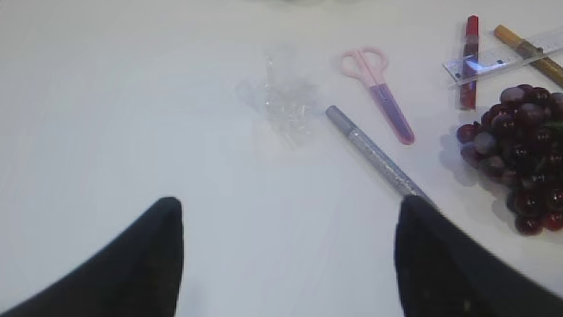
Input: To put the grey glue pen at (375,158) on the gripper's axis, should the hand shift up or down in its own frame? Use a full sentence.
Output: For pointing at the grey glue pen at (375,158), the required vertical shift in the end effector's frame is down.
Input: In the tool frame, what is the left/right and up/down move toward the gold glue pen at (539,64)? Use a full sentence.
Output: To center the gold glue pen at (539,64) on the tool axis, the gripper moves 25.7 cm right and 6.0 cm down.
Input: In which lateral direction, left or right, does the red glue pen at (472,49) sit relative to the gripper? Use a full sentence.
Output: Relative to the end effector, the red glue pen at (472,49) falls on the right.
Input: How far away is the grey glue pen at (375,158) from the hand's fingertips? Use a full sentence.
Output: The straight-line distance between the gripper tips and the grey glue pen at (375,158) is 29.3 cm.
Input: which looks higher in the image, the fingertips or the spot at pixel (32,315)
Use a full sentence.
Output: The fingertips are higher in the image.
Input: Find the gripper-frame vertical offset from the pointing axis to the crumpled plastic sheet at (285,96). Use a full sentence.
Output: The up/down offset of the crumpled plastic sheet at (285,96) from the tool axis, in the end effector's frame, is 8.4 cm down.
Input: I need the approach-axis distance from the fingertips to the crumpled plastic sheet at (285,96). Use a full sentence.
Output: The forward distance from the fingertips along the gripper's pointing direction to the crumpled plastic sheet at (285,96) is 32.8 cm.
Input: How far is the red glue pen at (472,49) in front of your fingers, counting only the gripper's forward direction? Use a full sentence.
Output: Along the tool axis, the red glue pen at (472,49) sits beyond the tool tip by 37.6 cm.
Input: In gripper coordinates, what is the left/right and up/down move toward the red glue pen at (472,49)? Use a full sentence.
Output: To line the gripper up with the red glue pen at (472,49) in its own frame, it should move 19.3 cm right and 4.8 cm down.
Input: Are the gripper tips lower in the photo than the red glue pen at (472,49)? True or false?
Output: True.
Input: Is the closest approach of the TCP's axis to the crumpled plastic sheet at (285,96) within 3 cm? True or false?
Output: False
